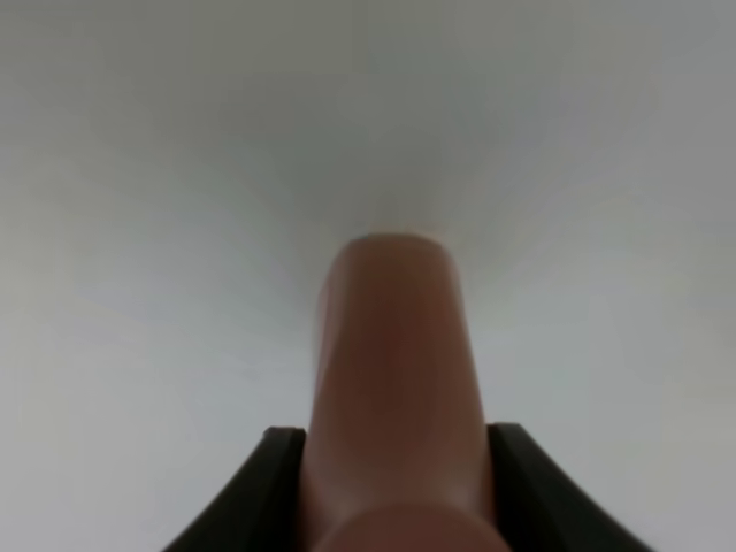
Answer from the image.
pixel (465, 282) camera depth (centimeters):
17.5
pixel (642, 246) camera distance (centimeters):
17.1
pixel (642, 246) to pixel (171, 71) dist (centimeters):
11.6
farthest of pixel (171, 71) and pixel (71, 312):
pixel (71, 312)
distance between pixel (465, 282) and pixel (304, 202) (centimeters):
4.5
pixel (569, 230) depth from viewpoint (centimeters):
16.9
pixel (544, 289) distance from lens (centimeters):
17.6
